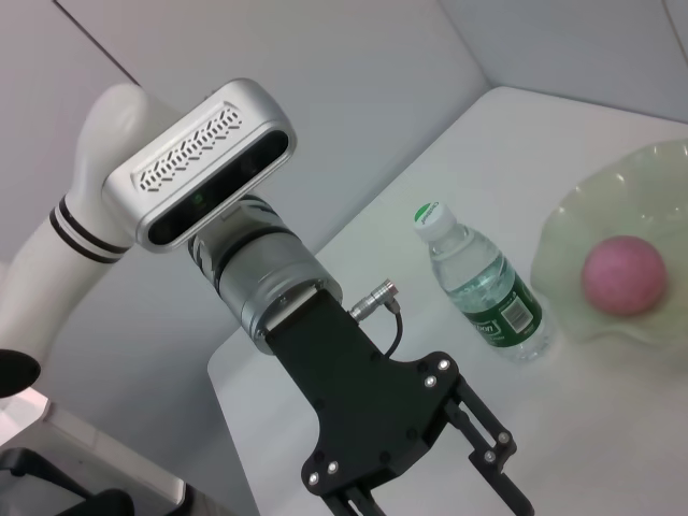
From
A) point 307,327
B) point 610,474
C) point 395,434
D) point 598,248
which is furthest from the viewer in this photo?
point 598,248

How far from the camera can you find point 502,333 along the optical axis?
0.567 meters

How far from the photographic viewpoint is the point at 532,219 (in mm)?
720

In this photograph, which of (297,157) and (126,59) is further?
(297,157)

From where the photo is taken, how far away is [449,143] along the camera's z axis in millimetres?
936

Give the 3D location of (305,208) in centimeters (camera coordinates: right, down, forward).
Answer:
(-6.6, -7.5, 94.5)

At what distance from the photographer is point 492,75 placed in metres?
0.953

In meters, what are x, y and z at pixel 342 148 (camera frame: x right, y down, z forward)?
(-0.013, -0.159, 0.935)

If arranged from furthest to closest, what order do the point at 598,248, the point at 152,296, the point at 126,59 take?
the point at 152,296 > the point at 126,59 > the point at 598,248

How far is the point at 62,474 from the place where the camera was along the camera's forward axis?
1.621 meters

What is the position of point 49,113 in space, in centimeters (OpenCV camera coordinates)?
(-35.6, -17.3, 77.6)

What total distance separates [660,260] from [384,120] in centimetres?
50.0

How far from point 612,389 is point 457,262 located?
15.8 centimetres

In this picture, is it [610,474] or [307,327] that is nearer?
[307,327]

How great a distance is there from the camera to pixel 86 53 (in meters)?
0.770

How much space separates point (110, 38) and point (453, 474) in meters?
0.619

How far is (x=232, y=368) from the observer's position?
89.0 cm

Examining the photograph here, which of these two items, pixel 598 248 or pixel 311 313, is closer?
pixel 311 313

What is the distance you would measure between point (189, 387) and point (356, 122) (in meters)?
0.462

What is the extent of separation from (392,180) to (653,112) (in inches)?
14.99

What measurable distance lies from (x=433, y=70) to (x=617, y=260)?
50.7 centimetres

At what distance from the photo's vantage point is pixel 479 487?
1.763 ft

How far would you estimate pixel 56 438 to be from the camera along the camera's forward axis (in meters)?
1.737
